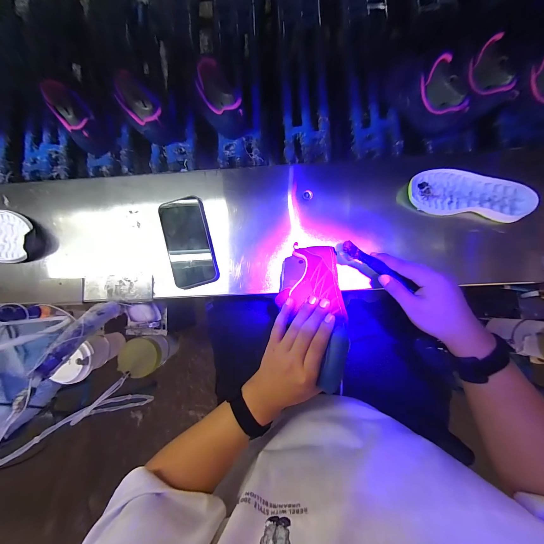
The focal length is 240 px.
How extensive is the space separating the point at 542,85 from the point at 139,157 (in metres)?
0.766

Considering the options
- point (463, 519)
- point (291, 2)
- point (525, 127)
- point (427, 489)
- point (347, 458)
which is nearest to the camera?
point (463, 519)

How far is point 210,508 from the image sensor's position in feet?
0.957

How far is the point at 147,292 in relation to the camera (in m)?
0.453

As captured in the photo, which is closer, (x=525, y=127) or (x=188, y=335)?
(x=525, y=127)

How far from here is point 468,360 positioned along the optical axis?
0.310m

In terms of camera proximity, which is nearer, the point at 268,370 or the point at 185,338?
the point at 268,370

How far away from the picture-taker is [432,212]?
433mm

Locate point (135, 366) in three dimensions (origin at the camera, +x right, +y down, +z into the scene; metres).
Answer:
(-0.272, 0.188, 0.485)

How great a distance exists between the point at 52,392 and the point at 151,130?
0.691 metres

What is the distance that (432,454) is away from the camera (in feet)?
1.027

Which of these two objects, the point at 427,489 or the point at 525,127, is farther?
the point at 525,127

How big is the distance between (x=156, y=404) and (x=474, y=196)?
4.773ft

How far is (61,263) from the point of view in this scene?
0.476 meters

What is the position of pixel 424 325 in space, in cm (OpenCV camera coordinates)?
(20.8, 7.3, 33.0)

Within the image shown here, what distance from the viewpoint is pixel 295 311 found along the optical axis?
34.0 cm

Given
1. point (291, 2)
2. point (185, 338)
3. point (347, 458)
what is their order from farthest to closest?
point (185, 338) → point (291, 2) → point (347, 458)

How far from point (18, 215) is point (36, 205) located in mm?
35

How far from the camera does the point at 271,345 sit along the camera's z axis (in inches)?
13.47

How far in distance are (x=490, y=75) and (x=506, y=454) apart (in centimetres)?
60.0

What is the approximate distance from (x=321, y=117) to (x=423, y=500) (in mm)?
615

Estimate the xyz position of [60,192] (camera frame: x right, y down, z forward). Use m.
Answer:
(-0.416, -0.156, 0.478)

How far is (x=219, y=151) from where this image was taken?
0.512 meters
